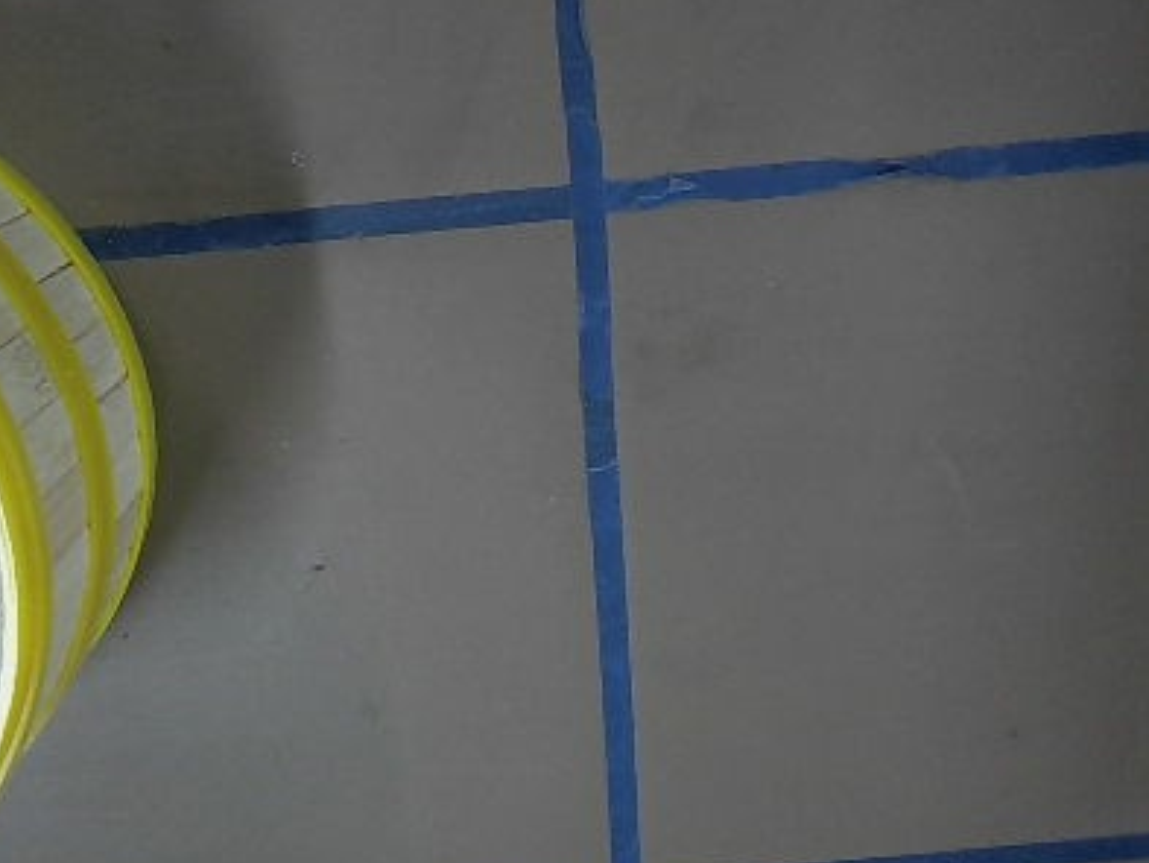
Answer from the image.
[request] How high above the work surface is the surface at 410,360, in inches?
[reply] 0.0
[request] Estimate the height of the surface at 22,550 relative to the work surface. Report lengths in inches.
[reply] 4.8
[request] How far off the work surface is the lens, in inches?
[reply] 16.1
